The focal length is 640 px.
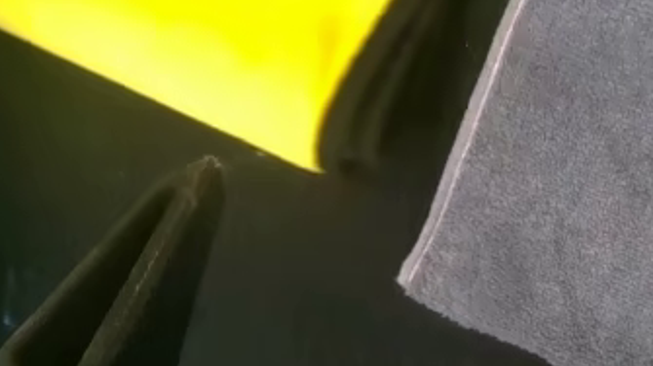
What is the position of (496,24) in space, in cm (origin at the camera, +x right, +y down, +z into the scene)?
(6.4, -5.9, 23.3)

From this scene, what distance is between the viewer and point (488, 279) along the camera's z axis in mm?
238

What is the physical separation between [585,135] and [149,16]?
0.169 meters

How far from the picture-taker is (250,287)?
0.937 feet

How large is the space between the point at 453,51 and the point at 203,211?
6.04 inches

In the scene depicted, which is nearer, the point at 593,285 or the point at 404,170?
the point at 593,285

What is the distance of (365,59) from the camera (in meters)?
0.239

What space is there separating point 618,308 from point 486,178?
2.74 inches

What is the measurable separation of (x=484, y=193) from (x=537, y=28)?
63mm

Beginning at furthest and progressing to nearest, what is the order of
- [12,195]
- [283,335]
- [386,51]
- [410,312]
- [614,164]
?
[12,195], [283,335], [410,312], [386,51], [614,164]

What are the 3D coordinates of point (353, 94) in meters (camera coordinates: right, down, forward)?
(0.011, -0.034, 0.244)

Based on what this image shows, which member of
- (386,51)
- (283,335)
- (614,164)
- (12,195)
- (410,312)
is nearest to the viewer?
(614,164)

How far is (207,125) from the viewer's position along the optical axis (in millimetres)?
280

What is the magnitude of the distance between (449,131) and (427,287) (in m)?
0.063

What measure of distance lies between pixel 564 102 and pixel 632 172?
3.5 centimetres

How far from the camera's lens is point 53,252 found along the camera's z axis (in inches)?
12.54

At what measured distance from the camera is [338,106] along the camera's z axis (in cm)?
24.4

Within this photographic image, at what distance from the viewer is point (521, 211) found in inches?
9.08

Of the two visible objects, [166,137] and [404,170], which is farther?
[166,137]

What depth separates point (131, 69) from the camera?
0.850 feet

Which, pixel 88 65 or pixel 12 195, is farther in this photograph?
pixel 12 195

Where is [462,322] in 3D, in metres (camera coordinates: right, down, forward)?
(0.055, 0.056, 0.248)

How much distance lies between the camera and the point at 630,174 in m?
0.215
